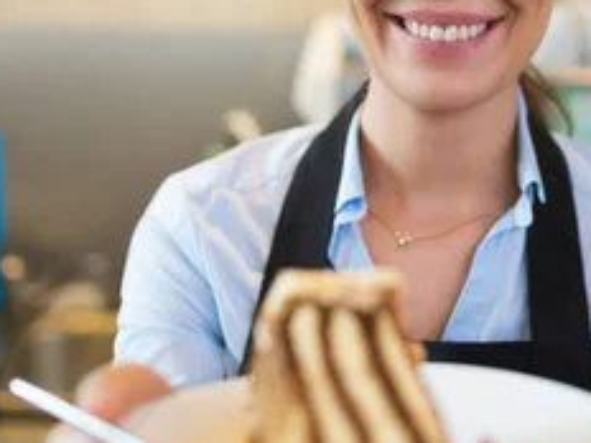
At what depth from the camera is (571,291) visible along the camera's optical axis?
3.24 feet

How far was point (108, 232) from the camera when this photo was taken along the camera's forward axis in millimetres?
2555

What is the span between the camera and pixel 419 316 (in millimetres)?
999

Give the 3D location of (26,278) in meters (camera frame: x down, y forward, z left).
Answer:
(0.09, 2.47, 0.44)

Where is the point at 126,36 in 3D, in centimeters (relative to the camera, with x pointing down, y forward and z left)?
(-32, 253, 29)

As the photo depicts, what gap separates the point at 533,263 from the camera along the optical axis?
99cm

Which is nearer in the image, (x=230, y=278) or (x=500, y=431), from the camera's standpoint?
(x=500, y=431)

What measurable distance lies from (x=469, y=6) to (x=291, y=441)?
0.91 feet

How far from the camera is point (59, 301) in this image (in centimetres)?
219

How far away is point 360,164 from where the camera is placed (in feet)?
3.33

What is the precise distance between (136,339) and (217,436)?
191 millimetres

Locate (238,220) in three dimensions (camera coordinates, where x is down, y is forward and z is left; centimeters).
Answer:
(0, 102, 4)

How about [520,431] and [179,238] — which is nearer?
[520,431]

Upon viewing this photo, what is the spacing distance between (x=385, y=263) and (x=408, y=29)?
7.7 inches

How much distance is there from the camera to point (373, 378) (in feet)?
2.66

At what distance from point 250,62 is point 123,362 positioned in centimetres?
167

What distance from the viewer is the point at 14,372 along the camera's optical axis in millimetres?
2087

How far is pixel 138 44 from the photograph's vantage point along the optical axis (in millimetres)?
2524

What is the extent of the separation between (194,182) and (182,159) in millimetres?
1512

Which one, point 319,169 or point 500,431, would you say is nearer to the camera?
point 500,431

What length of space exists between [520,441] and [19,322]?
63.5 inches
